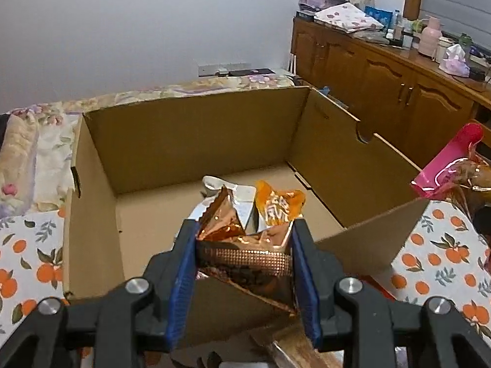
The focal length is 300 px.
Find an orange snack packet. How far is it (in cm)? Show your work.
Position in the image: (278, 205)
Edges: (254, 201), (301, 213)
Span in pixels = sqrt((301 - 254)^2 + (213 - 201)^2) = 49 px
Actual span: about 6.1 cm
Distance = focal length * actual span / span in pixels = 300 * 6.1 / 49 = 37.3 cm
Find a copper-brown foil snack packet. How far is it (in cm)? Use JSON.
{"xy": [244, 257], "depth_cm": 10.3}
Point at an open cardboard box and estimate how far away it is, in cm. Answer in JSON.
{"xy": [199, 129], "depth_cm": 38.1}
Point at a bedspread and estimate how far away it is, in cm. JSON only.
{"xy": [8, 281], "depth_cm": 23.5}
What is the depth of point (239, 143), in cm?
41.5
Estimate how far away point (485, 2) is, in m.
1.16
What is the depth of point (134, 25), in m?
1.77
